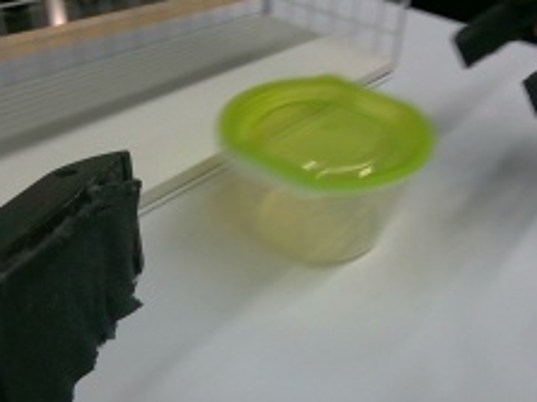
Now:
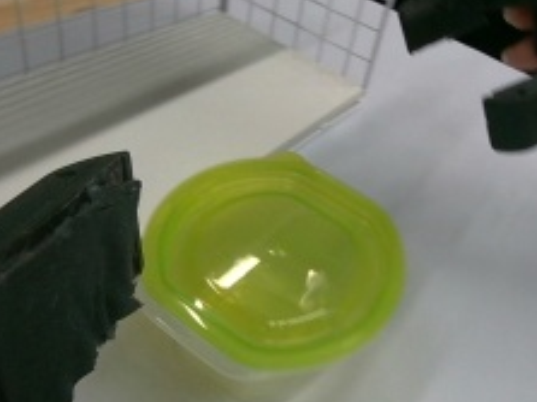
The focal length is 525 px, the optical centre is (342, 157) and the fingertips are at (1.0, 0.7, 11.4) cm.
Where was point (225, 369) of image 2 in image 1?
[291, 189]
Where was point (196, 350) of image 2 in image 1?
[268, 178]
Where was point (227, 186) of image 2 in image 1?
[281, 96]
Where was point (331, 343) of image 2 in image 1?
[374, 175]
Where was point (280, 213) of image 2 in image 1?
[324, 113]
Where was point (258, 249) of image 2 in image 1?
[309, 133]
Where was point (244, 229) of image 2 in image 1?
[296, 123]
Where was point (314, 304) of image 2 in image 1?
[357, 159]
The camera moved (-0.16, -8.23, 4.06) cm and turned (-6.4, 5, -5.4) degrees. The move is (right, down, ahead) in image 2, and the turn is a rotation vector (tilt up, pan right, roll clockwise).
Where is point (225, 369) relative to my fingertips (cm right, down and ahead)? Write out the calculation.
Match in image 1: (291, 189)
Lens distortion: small
With the camera's turn undone = (291, 189) rotated by (6.4, -5, 5.4) degrees = (244, 123)
Disparity in y = 123 - 369 = -246 px
Pixels from centre = 123 - 157 = -34 px
Depth = (focal length * move down - pixels from centre * move ahead) / disparity = (525 * (-8.23) - (-34) * 4.06) / (-246) = (-4320.75 - (-138.04)) / (-246) = -4182.71 / (-246) = 17.0 cm
Right of the camera = (x - centre x) * depth / focal length = (225 - 342) * 17.0 / 525 = -3.8 cm
Down from the camera = (y - centre y) * depth / focal length = (369 - 157) * 17.0 / 525 = 6.9 cm
From the fingertips = (right, down, depth) - fingertips = (-3.8, 6.9, 17.0) - (1.0, 0.7, 11.4) = (-4.8, 6.2, 5.6) cm
Between the fingers? no
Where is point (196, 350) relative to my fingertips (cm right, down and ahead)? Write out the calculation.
Match in image 1: (268, 178)
Lens distortion: small
With the camera's turn undone = (268, 178) rotated by (6.4, -5, 5.4) degrees = (221, 110)
Disparity in y = 110 - 350 = -240 px
Pixels from centre = 110 - 157 = -47 px
Depth = (focal length * move down - pixels from centre * move ahead) / disparity = (525 * (-8.23) - (-47) * 4.06) / (-240) = (-4320.75 - (-190.82)) / (-240) = -4129.93 / (-240) = 17.2 cm
Right of the camera = (x - centre x) * depth / focal length = (196 - 342) * 17.2 / 525 = -4.8 cm
Down from the camera = (y - centre y) * depth / focal length = (350 - 157) * 17.2 / 525 = 6.3 cm
From the fingertips = (right, down, depth) - fingertips = (-4.8, 6.3, 17.2) - (1.0, 0.7, 11.4) = (-5.8, 5.6, 5.8) cm
Between the fingers? no
